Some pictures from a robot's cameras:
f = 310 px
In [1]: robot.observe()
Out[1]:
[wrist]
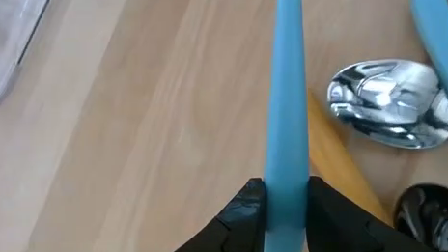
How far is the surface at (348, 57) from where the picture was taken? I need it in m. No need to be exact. 0.16
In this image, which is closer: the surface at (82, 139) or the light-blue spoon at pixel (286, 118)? light-blue spoon at pixel (286, 118)
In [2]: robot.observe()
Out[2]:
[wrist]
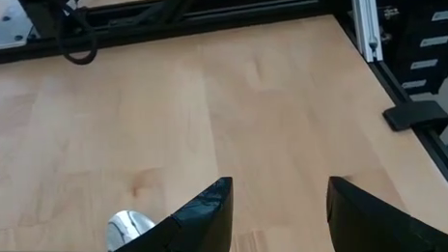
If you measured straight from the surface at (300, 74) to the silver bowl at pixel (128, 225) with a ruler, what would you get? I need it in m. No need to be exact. 0.23
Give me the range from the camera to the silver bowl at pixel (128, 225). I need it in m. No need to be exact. 0.23
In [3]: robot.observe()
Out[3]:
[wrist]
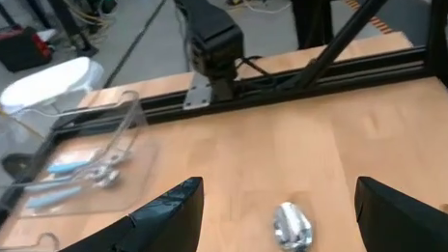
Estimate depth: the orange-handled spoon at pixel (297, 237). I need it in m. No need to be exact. 0.34
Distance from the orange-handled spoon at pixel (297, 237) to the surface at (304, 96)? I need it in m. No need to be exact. 0.28
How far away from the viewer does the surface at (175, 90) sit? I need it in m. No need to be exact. 0.70
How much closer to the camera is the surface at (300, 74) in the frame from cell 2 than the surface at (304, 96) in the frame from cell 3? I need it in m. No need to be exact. 0.20
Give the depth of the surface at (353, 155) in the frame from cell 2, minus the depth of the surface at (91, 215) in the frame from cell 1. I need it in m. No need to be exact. 0.08
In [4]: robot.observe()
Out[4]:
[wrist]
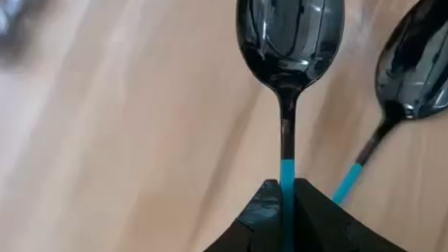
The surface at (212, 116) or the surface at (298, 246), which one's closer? surface at (298, 246)
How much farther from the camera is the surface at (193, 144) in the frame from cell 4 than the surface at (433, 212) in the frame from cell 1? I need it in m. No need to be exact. 0.08
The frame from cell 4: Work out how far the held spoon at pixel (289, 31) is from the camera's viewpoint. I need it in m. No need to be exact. 0.10
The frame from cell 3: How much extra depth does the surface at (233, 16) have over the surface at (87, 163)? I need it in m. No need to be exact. 2.76
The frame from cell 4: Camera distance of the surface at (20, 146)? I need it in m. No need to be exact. 0.27
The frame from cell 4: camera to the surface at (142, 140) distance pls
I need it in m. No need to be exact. 0.22
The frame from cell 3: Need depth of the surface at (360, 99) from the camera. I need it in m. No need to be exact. 0.51
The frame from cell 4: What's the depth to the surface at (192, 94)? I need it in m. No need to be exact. 0.21
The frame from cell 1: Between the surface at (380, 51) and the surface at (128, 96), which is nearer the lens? surface at (380, 51)
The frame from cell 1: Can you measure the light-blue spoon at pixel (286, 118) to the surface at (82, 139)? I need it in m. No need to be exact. 0.15
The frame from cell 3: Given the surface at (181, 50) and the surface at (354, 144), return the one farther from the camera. surface at (181, 50)
